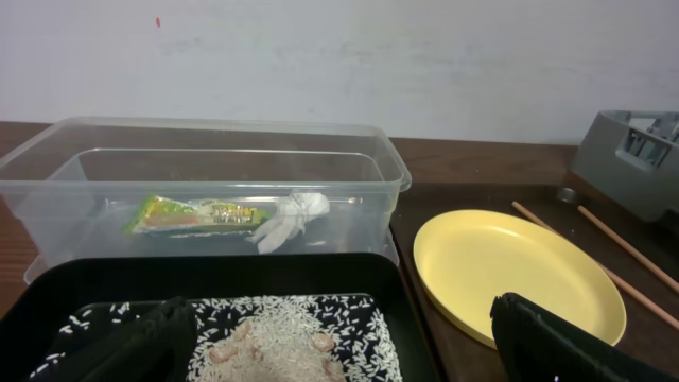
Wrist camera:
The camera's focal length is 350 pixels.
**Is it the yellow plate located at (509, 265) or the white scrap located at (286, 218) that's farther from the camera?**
That would be the yellow plate.

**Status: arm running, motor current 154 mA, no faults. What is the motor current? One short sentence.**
The motor current is 154 mA.

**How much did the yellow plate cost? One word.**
Unknown

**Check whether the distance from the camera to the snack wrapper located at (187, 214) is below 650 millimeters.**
yes

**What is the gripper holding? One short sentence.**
The gripper doesn't appear to be holding anything.

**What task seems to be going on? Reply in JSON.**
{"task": "sorting or clearing up food and litter on a table"}

